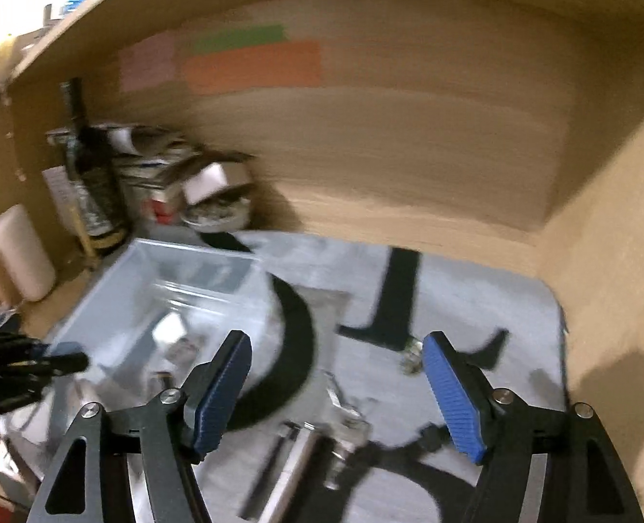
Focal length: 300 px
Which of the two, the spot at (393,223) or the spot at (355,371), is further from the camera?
The spot at (393,223)

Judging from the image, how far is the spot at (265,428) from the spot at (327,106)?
13.9 in

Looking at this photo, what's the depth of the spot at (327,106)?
13.2 in

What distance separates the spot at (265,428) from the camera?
8.2 in

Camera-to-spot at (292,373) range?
9.8 in

